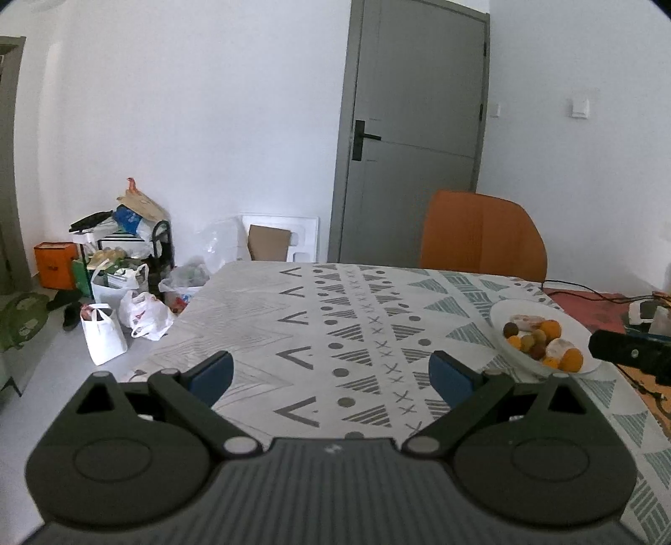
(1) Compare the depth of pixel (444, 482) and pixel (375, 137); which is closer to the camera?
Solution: Pixel (444, 482)
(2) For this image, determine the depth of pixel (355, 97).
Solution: 154 cm
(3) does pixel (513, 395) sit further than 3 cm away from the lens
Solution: Yes
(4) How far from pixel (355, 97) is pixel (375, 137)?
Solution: 26 cm
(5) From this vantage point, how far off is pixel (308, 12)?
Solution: 130 cm
